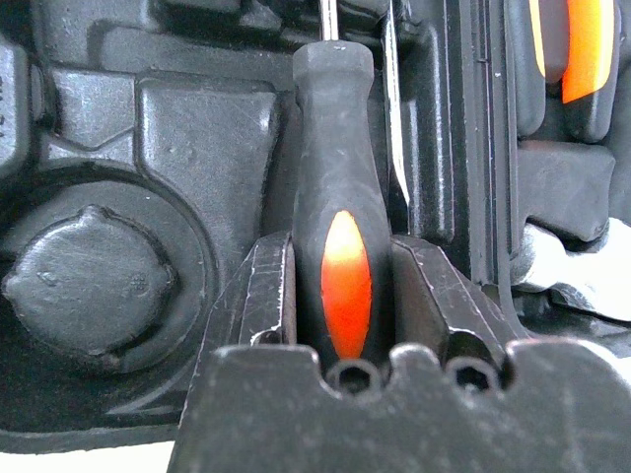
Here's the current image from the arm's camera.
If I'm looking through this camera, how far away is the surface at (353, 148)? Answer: 8.4 cm
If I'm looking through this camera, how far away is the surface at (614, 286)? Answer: 13.6 cm
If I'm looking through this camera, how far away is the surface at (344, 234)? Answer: 7.9 cm
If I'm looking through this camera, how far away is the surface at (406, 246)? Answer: 8.4 cm
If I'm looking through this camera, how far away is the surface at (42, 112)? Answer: 8.3 cm
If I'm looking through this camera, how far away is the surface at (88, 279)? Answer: 8.4 cm
